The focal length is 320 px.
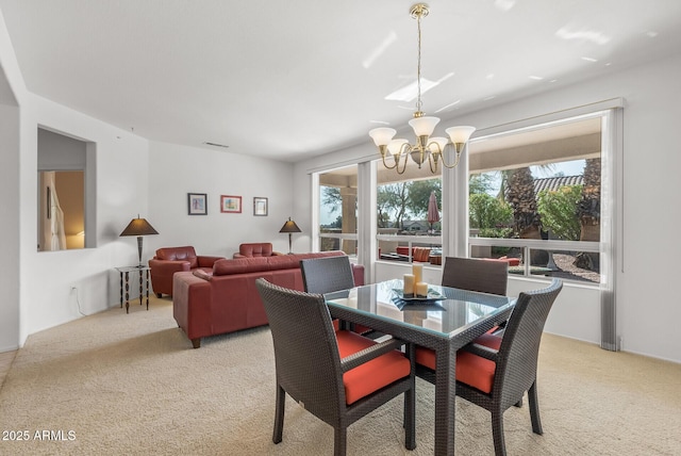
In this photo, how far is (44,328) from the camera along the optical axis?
11.9ft

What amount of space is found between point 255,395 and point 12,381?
1920 millimetres

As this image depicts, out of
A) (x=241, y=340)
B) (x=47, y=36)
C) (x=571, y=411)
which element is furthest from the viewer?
(x=241, y=340)

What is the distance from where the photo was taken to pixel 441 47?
2.54 metres

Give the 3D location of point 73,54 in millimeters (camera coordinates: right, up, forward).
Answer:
(-2252, 1461, 2672)

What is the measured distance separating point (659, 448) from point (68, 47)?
189 inches

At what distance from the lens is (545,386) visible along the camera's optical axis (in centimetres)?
236

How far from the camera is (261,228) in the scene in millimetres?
6855

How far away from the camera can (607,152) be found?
3.09 m

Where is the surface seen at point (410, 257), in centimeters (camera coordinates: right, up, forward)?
(111, -47, 503)

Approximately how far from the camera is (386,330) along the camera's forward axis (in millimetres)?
1738

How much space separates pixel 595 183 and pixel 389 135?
2.48 m

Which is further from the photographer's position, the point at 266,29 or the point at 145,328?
the point at 145,328

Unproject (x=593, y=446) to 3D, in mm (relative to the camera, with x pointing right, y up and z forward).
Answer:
(1372, -1187, 1717)

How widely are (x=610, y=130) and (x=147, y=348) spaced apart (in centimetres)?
494

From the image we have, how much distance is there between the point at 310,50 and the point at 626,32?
7.83 feet

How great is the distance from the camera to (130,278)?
489 cm

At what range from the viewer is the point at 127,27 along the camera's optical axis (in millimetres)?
2311

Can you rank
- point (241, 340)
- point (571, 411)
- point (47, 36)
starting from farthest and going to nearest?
point (241, 340), point (47, 36), point (571, 411)

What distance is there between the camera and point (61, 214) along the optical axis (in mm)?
4863

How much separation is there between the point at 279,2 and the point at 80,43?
1.72m

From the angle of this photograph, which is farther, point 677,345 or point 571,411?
point 677,345
